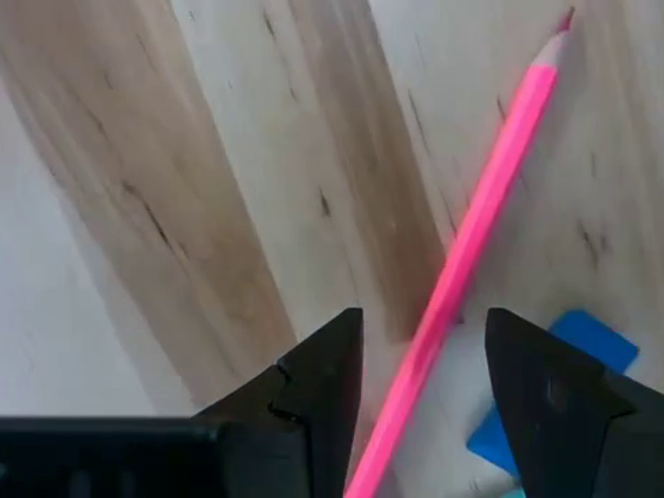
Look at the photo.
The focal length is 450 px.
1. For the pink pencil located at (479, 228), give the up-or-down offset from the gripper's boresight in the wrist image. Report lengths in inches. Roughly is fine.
Shift 1 inch up to line up.
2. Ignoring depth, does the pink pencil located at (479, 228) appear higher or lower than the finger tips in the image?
The pink pencil located at (479, 228) is higher in the image.
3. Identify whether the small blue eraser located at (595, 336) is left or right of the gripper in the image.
For the small blue eraser located at (595, 336), it's right.
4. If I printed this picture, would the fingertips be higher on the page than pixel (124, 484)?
Yes.
